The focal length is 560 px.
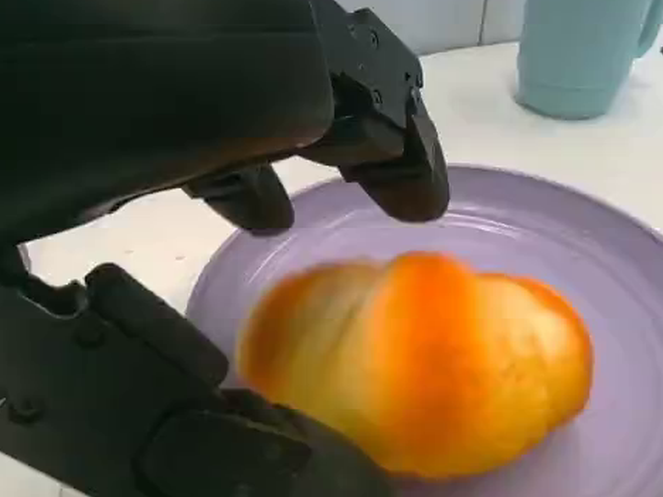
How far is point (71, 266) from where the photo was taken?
286 mm

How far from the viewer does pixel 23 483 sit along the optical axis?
0.19m

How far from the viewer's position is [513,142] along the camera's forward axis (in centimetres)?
36.4

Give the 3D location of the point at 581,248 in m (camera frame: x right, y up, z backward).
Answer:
(0.113, 0.000, -0.250)

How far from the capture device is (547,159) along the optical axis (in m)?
0.34

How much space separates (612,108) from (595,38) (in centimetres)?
7.2

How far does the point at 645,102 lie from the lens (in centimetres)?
40.4

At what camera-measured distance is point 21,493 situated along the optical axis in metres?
0.19

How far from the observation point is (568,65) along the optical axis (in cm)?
35.8

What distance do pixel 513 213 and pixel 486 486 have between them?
143 millimetres

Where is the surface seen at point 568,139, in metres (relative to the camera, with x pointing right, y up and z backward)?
(0.155, 0.071, -0.364)

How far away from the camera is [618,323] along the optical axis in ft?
0.72

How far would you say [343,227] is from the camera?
27.5 centimetres

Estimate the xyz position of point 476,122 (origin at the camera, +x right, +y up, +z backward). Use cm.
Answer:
(10.0, 8.7, -38.7)

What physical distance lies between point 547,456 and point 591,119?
0.28 metres
